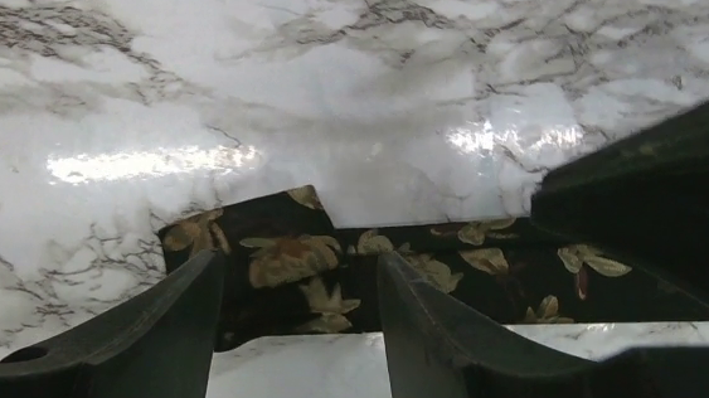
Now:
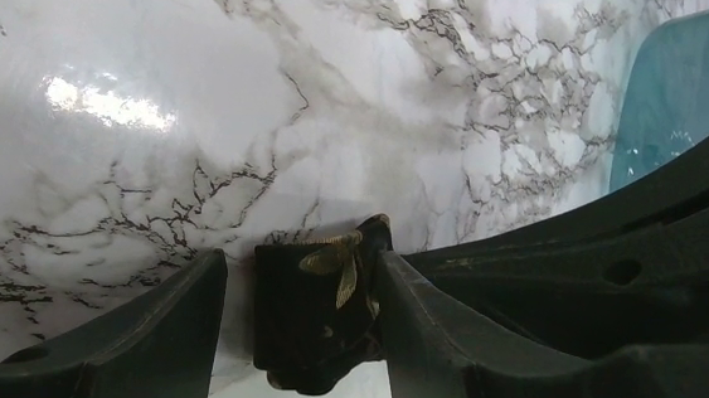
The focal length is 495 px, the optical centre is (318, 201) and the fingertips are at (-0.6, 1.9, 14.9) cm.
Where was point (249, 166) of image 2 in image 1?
[195, 204]
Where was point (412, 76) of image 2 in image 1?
[365, 75]
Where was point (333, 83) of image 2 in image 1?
[261, 117]
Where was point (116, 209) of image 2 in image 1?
[100, 253]
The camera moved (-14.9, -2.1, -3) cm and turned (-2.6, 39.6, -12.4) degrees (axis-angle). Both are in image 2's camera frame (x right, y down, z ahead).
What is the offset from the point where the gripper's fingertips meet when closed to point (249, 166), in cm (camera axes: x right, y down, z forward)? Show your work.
Same point in image 1: (195, 204)
Lens distortion: small
With the camera's turn undone = (195, 204) rotated by (2.6, -39.6, 12.4) degrees = (-341, 78)
Disparity in x = -341 - 249 = -590 px
Pixels from centre = -341 - 318 = -659 px
Depth = (focal length * move right - pixels from centre * move ahead) / disparity = (495 * (-14.9) - (-659) * (-3)) / (-590) = (-7375.5 - 1977) / (-590) = -9352.5 / (-590) = 15.9 cm
Right of the camera = (x - centre x) * depth / focal length = (249 - 318) * 15.9 / 495 = -2.2 cm
Down from the camera = (y - centre y) * depth / focal length = (166 - 201) * 15.9 / 495 = -1.1 cm
From the fingertips = (right, down, depth) - fingertips = (-2.2, -1.1, 15.9) - (-0.6, 1.9, 14.9) = (-1.6, -3.0, 1.0) cm
If I closed now, would that point be between the fingertips? no
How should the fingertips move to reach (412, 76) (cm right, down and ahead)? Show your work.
Same point in image 1: (365, 75)
Lens distortion: small
With the camera's turn undone = (365, 75) rotated by (2.6, -39.6, 12.4) degrees = (22, -2)
Disparity in x = 22 - 412 = -390 px
Pixels from centre = 22 - 318 = -296 px
Depth = (focal length * move right - pixels from centre * move ahead) / disparity = (495 * (-14.9) - (-296) * (-3)) / (-390) = (-7375.5 - 888) / (-390) = -8263.5 / (-390) = 21.2 cm
Right of the camera = (x - centre x) * depth / focal length = (412 - 318) * 21.2 / 495 = 4.0 cm
Down from the camera = (y - centre y) * depth / focal length = (76 - 201) * 21.2 / 495 = -5.4 cm
From the fingertips = (right, down, depth) - fingertips = (4.0, -5.4, 21.2) - (-0.6, 1.9, 14.9) = (4.6, -7.3, 6.3) cm
If I closed now, would that point be between the fingertips? no
